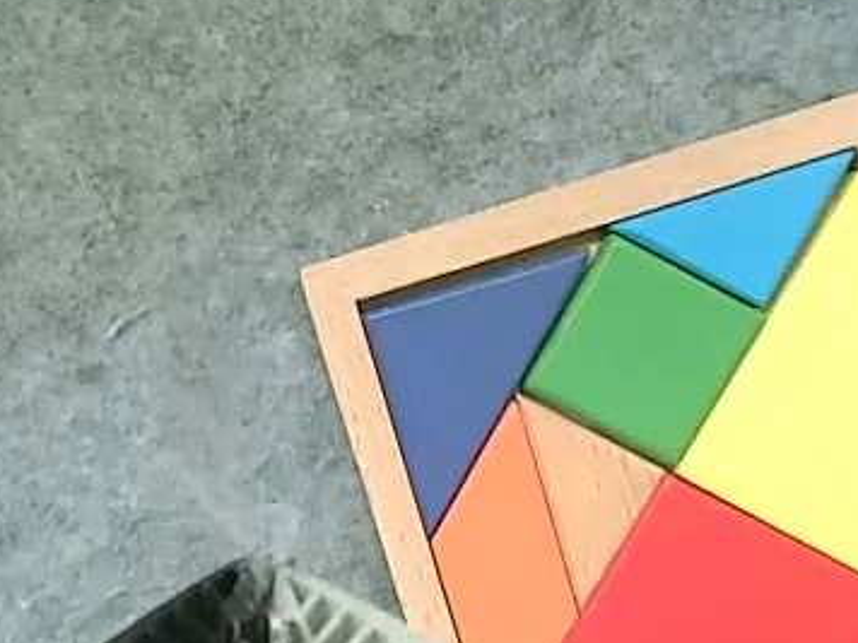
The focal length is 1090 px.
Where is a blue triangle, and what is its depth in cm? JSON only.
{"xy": [456, 343], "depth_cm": 22.3}
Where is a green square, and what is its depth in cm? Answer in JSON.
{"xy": [637, 360], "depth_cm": 21.8}
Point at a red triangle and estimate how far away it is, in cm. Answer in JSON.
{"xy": [712, 600], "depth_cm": 22.6}
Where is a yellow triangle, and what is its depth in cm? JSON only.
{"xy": [815, 444], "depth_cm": 22.0}
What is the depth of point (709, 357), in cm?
21.7
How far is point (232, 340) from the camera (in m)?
0.232
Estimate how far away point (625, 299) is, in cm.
21.6
